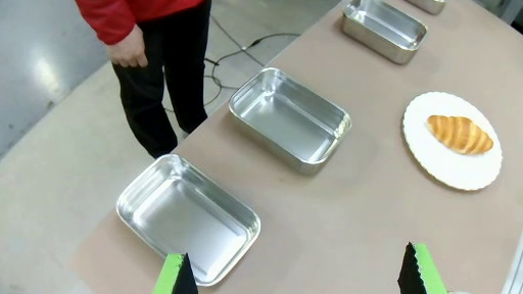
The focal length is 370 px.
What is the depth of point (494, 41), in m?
0.870
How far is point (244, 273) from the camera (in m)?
0.514
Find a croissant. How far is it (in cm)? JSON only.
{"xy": [456, 132], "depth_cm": 63.8}
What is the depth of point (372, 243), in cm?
55.5
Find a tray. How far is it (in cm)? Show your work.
Pixel: (174, 206)
Endpoints: (160, 253), (214, 183)
Size in the image = sqrt((214 - 160)^2 + (253 - 183)^2) = 88 px
Actual size ≈ 12.8 cm
Distance = focal length * actual size / size in the image = 370 * 12.8 / 88 = 53.8 cm
